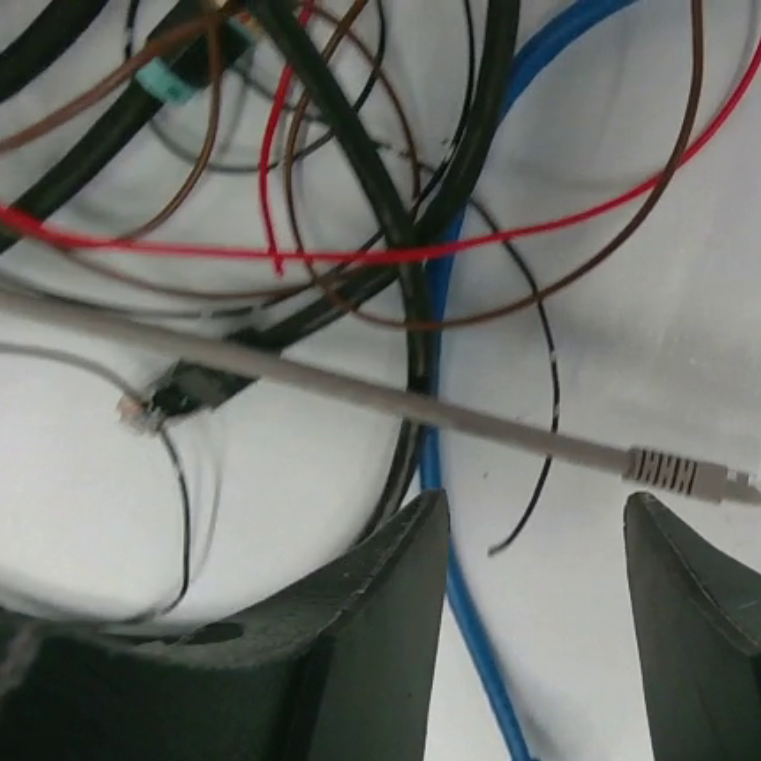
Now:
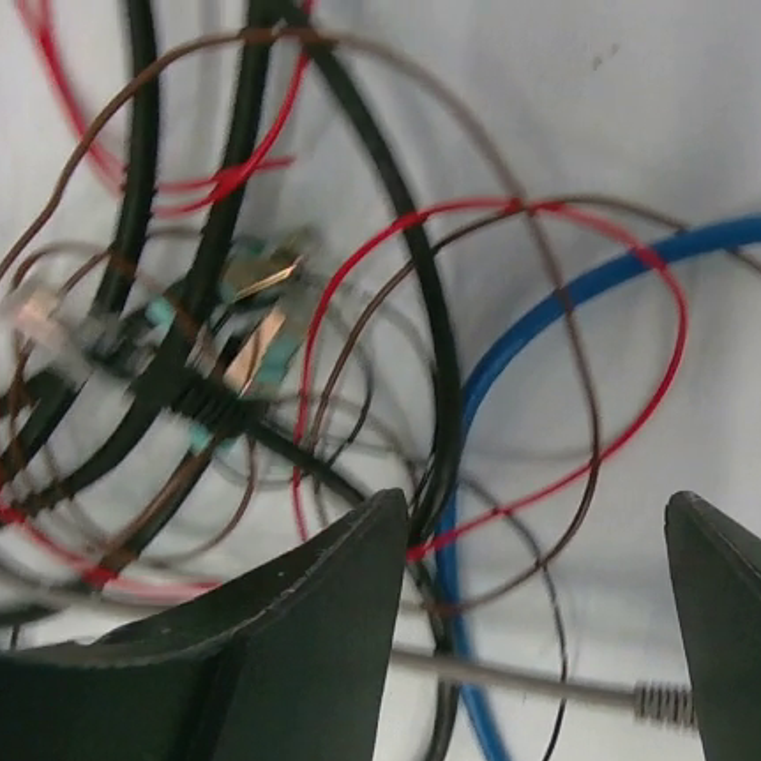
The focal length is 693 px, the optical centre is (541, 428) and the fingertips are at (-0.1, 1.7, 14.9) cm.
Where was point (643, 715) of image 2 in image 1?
[637, 476]
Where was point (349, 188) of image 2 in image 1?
out of view
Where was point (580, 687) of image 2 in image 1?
[570, 441]
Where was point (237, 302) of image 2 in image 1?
out of view
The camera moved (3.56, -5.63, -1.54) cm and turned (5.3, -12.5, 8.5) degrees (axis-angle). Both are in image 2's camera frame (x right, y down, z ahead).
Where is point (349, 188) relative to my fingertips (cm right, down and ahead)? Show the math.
In image 1: out of view, so can't triangulate
Depth ≈ 16.3 cm
Right of the camera = (x − centre x) × depth ÷ focal length = (349 − 541) × 16.3 ÷ 693 = -4.5 cm
Down from the camera = (y − centre y) × depth ÷ focal length = (188 − 428) × 16.3 ÷ 693 = -5.6 cm
Offset = (right, down, depth) − fingertips = (-4.5, -5.6, 16.3) − (-0.1, 1.7, 14.9) = (-4.4, -7.3, 1.4) cm
Would closing now pinch that exact spot? no
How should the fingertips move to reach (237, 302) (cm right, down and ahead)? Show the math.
In image 1: out of view, so can't triangulate
Depth ≈ 16.7 cm
Right of the camera = (x − centre x) × depth ÷ focal length = (237 − 541) × 16.7 ÷ 693 = -7.3 cm
Down from the camera = (y − centre y) × depth ÷ focal length = (302 − 428) × 16.7 ÷ 693 = -3.0 cm
Offset = (right, down, depth) − fingertips = (-7.3, -3.0, 16.7) − (-0.1, 1.7, 14.9) = (-7.2, -4.7, 1.8) cm
Would closing now pinch that exact spot? no
